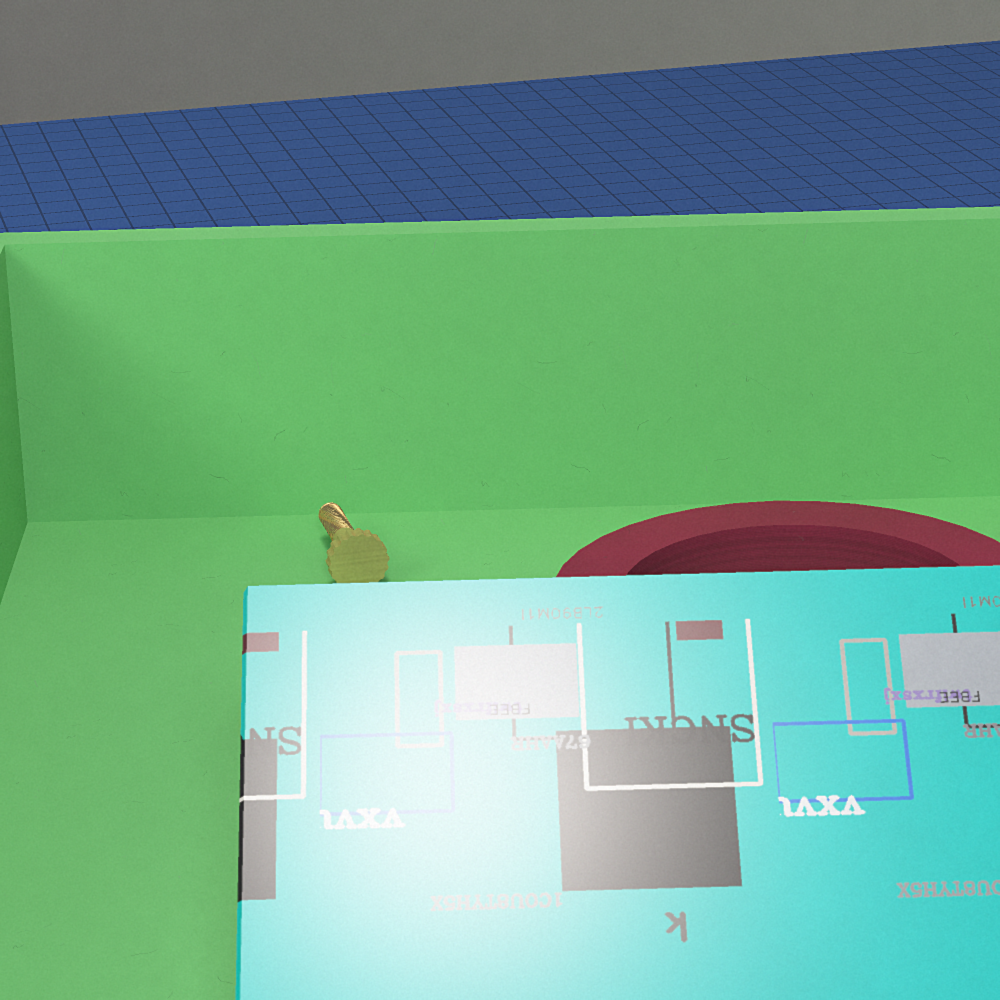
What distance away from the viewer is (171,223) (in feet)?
3.40

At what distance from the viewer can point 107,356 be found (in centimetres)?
76.4

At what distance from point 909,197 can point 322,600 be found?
56.8cm

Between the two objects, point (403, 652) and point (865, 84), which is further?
point (865, 84)

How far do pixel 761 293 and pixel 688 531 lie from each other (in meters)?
0.09

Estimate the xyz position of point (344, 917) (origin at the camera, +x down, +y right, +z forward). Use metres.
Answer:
(0.065, -0.024, 0.485)

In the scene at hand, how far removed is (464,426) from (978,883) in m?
0.31

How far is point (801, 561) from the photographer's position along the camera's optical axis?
70.6 cm

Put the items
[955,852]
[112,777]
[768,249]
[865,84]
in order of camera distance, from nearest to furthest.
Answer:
[955,852]
[112,777]
[768,249]
[865,84]

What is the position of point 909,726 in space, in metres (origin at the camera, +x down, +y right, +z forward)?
(0.036, 0.066, 0.502)

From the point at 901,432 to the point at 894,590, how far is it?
0.866 feet

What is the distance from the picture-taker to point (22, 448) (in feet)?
2.54

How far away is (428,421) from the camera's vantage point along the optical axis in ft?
2.53

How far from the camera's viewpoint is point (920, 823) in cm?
49.3

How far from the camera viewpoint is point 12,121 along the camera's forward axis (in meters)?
3.94

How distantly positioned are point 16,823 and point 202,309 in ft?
0.57

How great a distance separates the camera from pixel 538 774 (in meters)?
0.50

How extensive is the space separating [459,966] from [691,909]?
1.46 inches

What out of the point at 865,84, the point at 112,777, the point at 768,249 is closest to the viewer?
the point at 112,777

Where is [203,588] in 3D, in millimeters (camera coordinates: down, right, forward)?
(21, -70, 738)

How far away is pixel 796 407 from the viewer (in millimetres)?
772

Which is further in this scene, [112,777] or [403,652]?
[112,777]
